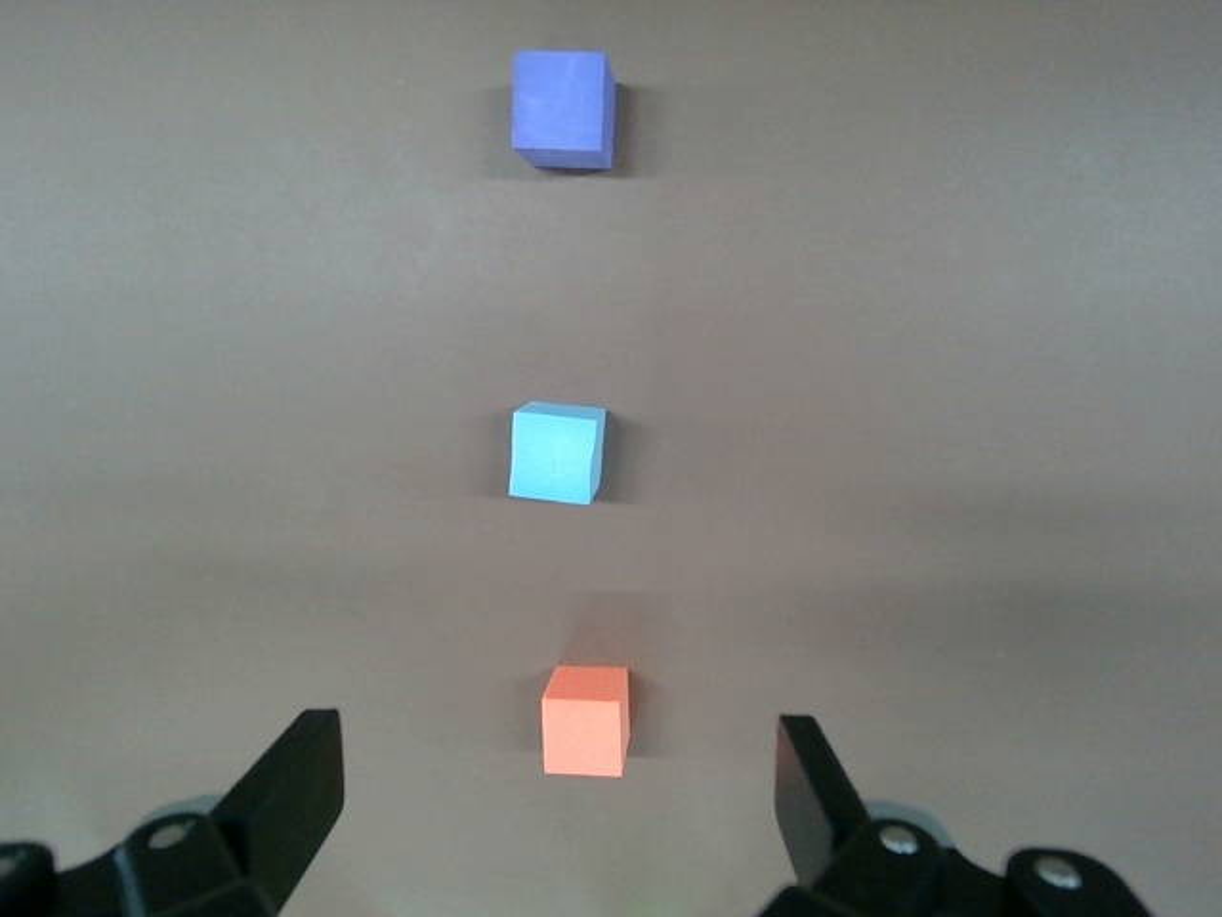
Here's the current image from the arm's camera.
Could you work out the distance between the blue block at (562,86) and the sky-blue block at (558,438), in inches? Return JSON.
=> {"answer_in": 9.0}
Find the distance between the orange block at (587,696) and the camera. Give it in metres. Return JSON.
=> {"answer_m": 0.568}
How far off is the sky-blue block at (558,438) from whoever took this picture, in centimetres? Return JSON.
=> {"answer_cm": 51.2}
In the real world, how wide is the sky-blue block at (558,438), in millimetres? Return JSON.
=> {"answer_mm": 63}
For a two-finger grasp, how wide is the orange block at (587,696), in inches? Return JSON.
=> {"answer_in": 2.6}
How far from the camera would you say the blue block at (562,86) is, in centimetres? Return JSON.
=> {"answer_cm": 47.5}
